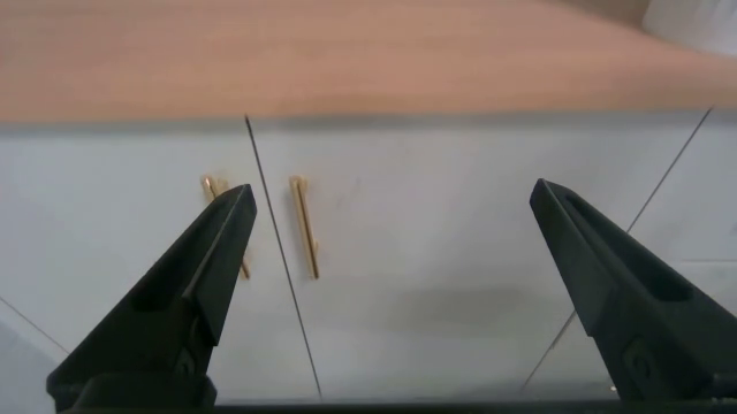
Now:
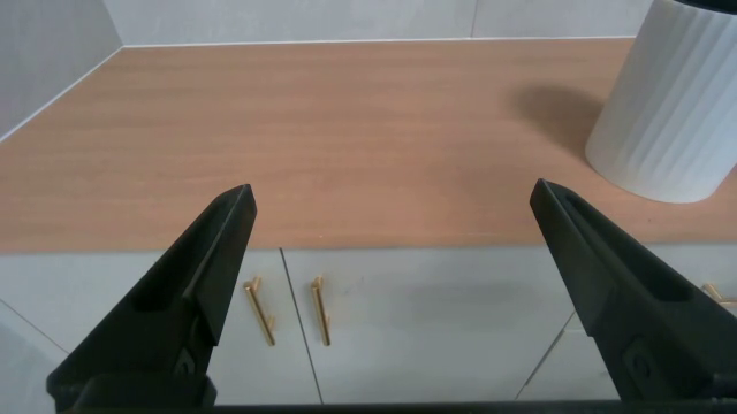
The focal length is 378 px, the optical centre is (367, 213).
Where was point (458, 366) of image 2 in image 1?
[476, 322]
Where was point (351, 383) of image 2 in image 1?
[349, 349]
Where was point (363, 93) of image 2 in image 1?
out of view
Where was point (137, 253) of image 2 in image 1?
[53, 128]
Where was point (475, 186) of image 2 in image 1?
[503, 52]
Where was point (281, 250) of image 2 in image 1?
[249, 124]
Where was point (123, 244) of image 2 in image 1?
[29, 108]
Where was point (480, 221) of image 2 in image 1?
[516, 78]
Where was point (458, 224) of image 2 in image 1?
[487, 80]
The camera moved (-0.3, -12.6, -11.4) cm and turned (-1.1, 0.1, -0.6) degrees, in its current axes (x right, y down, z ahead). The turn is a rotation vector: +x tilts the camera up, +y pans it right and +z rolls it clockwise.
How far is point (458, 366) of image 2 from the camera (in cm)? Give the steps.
Same point in image 1: (476, 322)
Lens distortion: small
Without the rotation = (476, 322) rotated by (1.1, -0.1, 0.6) degrees = (474, 315)
Shift in y = 315 − 366 = -51 px
Pixels from centre = 315 − 213 = 102 px
Depth = (focal length × move down − pixels from centre × move ahead) / shift = (378 × (-12.6) − 102 × (-11.4)) / (-51) = (-4762.8 − (-1162.8)) / (-51) = -3600 / (-51) = 70.6 cm
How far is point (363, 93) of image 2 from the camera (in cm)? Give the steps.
Same point in image 1: out of view, so can't triangulate
Estimated depth ≈ 65.3 cm
